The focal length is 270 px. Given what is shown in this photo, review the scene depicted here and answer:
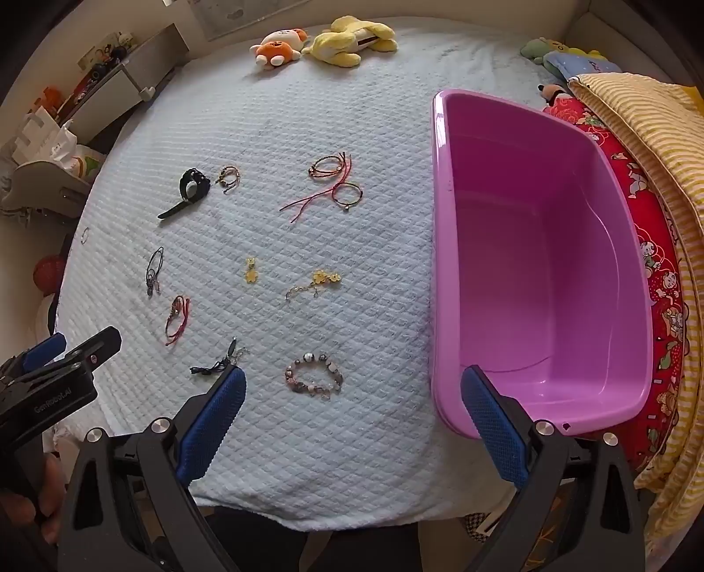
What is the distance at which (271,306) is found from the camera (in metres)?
0.376

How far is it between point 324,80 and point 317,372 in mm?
661

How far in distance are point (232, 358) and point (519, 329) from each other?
1.379 ft

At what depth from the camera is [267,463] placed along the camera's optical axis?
1.047 ft

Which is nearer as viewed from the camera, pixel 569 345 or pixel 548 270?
pixel 569 345

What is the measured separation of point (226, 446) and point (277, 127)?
602 millimetres

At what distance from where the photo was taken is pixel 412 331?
34.6cm

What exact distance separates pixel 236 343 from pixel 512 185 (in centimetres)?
49.3

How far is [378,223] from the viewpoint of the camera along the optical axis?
39.2 centimetres

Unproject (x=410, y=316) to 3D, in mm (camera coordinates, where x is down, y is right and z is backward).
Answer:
(21, 74, -352)

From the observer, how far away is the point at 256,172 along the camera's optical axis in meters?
0.443

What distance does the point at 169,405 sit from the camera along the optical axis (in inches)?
13.83

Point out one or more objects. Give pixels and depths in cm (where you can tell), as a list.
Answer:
- beaded bracelet (313, 374)
- pink plastic tub (445, 247): 18.4 cm

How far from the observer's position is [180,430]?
0.213 feet

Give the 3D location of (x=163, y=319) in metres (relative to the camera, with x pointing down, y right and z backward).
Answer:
(0.034, -0.334, -0.389)

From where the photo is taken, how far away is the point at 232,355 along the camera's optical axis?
36.4cm

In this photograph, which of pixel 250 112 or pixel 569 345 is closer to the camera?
pixel 569 345

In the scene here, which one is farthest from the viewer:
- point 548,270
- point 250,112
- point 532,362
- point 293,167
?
point 250,112
